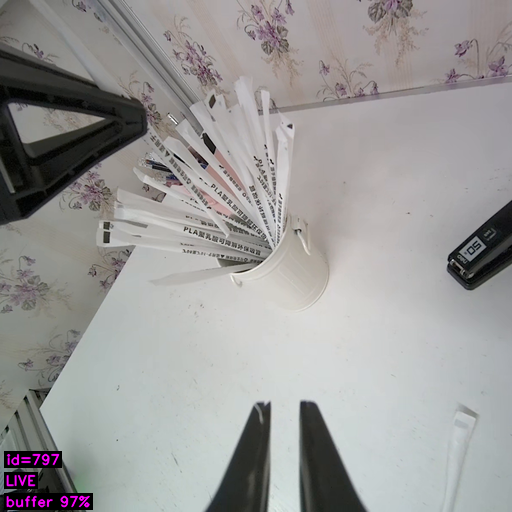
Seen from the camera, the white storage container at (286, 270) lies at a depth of 0.294 meters.
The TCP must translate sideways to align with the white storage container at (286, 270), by 0.007 meters right.
